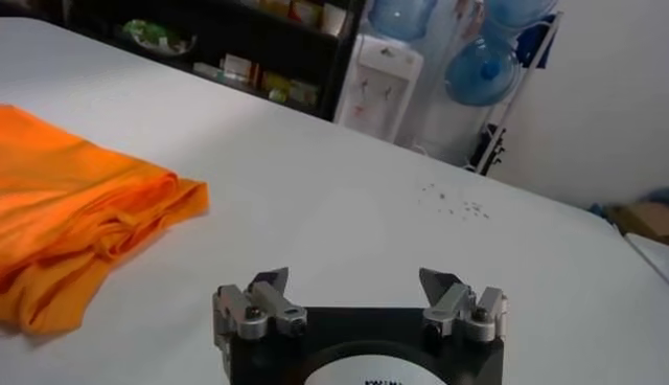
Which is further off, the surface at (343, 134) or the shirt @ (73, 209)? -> the surface at (343, 134)
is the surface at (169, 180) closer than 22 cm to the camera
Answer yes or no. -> no
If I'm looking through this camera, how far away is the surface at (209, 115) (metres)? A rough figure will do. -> 0.54 m
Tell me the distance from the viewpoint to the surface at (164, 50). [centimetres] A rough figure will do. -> 170 cm
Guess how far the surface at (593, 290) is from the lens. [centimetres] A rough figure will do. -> 42 cm
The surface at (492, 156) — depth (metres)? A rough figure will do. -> 1.82 m
